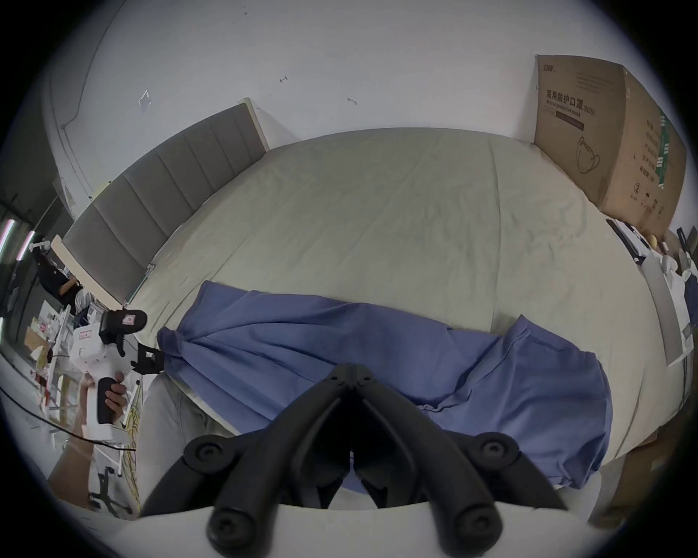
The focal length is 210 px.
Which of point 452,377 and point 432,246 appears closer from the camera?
point 452,377

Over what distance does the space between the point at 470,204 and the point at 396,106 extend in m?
0.78

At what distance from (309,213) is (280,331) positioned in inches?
10.65

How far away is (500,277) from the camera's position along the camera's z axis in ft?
0.77

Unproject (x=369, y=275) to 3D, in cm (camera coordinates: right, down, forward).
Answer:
(2.9, -0.5, 28.5)

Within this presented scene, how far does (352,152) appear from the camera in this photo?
626 millimetres

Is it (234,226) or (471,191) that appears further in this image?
(234,226)

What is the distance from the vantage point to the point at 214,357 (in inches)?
9.00

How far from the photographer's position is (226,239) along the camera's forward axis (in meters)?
0.44

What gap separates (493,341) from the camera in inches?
6.96

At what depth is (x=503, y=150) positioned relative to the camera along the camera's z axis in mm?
507

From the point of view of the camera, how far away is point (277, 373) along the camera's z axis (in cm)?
20.5

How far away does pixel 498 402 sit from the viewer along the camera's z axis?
0.13 metres

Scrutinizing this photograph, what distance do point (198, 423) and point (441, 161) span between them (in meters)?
0.83

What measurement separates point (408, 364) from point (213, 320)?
0.29m

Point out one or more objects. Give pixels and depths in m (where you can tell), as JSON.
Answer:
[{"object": "large cardboard box", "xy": [611, 144]}, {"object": "shirt", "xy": [377, 347], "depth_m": 0.208}, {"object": "person", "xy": [57, 278]}]

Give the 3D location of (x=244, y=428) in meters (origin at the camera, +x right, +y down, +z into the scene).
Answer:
(-0.117, 0.167, 0.174)

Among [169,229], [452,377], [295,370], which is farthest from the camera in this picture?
[169,229]
